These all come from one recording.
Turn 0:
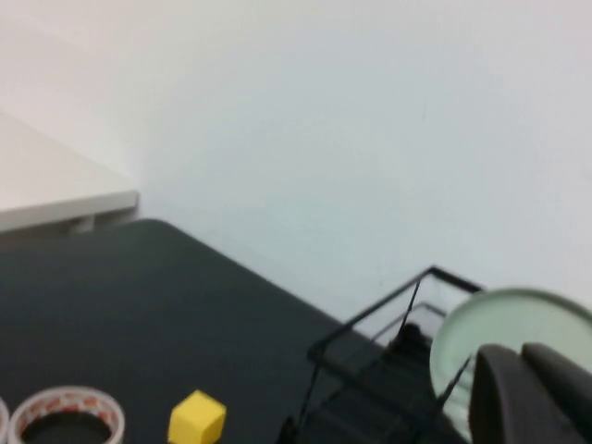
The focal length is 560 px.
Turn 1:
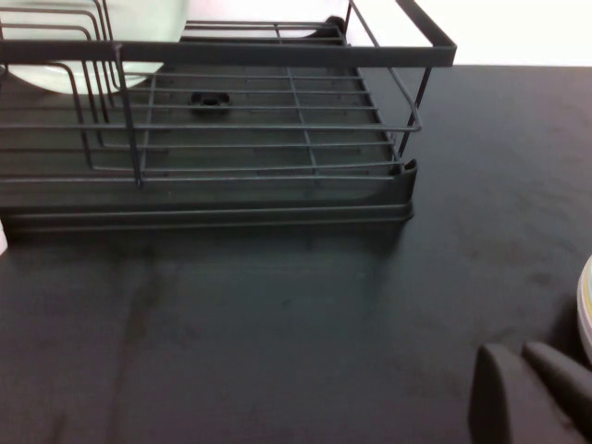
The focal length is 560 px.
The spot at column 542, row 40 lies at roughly 68.7cm from the camera.
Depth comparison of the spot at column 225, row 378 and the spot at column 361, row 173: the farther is the spot at column 361, row 173.
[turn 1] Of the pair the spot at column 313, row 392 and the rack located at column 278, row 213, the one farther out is the rack located at column 278, row 213.
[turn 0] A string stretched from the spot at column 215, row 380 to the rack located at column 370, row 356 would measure 18.8cm.
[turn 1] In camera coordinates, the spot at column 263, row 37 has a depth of 60.3cm.
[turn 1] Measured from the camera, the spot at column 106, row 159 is 40.9cm away.
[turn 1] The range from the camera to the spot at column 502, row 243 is 39.2cm.
